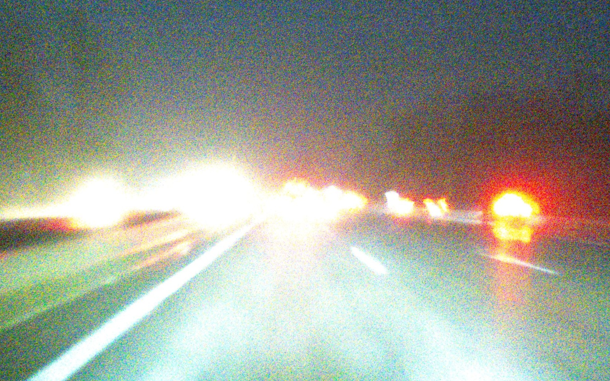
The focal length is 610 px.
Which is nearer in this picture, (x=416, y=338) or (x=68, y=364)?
(x=68, y=364)

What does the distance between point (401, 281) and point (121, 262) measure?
524 centimetres

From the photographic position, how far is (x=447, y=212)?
62.6 metres

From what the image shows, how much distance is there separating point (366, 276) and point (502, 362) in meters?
6.06

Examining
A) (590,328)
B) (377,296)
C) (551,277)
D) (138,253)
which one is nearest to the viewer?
(590,328)

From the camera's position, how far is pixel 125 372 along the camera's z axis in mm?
5441

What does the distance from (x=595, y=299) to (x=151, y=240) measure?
9566 millimetres

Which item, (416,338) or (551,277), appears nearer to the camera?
(416,338)

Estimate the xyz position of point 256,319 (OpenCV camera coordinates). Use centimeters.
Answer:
(-61, 156, 779)

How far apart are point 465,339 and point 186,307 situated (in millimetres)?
3943

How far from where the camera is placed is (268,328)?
7283 mm

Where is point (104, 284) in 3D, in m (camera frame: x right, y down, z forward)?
(-3.34, 1.50, 10.23)

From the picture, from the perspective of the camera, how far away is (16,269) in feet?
24.5

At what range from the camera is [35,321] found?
7.48m

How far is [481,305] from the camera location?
9.05m

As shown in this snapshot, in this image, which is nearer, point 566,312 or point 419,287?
point 566,312

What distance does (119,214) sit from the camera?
18.3m

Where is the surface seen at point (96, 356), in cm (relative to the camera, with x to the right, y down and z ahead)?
(-201, 153, 593)

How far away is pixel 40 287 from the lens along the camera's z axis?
8003 mm

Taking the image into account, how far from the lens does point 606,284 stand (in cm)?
1137

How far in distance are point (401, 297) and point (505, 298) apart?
1644 millimetres

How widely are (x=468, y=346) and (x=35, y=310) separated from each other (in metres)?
5.14

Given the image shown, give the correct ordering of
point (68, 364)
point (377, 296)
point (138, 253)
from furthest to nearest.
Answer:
point (138, 253) → point (377, 296) → point (68, 364)
